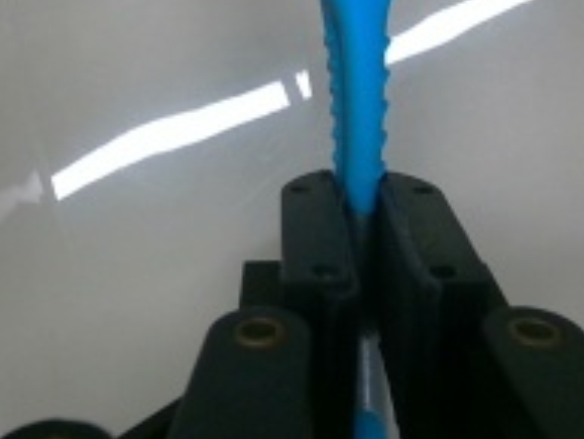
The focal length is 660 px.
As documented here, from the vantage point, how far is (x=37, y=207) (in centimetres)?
13.8

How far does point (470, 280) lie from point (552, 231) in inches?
2.74

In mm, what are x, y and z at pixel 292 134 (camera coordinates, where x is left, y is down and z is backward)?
(0, -18, -136)

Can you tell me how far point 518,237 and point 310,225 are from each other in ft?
0.21

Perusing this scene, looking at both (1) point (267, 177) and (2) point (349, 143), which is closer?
(2) point (349, 143)

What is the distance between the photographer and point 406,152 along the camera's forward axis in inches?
5.33

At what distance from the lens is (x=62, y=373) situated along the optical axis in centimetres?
13.7

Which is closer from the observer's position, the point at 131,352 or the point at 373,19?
the point at 373,19

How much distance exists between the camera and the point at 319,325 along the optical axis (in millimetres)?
75

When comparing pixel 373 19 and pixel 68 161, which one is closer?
pixel 373 19

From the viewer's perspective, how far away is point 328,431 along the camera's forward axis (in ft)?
0.26

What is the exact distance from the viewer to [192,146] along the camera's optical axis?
0.451 ft

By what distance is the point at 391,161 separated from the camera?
0.444ft

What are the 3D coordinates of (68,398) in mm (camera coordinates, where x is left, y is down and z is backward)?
(46, 36, -137)

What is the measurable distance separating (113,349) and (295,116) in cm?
6.1

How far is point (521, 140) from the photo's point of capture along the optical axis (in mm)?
135

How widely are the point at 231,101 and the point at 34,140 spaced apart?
0.140ft

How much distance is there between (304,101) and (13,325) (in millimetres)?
76

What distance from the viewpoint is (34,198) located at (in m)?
0.14

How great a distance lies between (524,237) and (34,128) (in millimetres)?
105

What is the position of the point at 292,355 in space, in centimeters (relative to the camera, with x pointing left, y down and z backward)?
(0.0, 1.3, -6.6)
